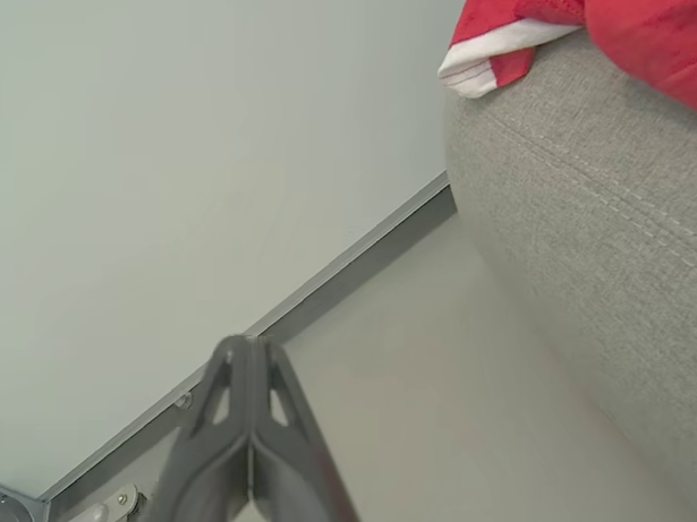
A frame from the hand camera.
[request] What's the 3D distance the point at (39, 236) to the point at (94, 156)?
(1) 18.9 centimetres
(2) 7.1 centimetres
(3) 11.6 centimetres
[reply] (3) 11.6 centimetres
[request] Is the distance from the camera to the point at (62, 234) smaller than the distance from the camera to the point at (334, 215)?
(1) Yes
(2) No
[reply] (1) Yes
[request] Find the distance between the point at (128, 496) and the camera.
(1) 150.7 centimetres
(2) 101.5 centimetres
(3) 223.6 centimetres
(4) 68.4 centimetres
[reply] (4) 68.4 centimetres
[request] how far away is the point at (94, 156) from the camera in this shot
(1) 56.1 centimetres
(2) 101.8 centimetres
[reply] (1) 56.1 centimetres
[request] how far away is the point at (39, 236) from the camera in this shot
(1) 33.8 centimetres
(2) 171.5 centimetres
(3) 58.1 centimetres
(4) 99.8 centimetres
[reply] (3) 58.1 centimetres
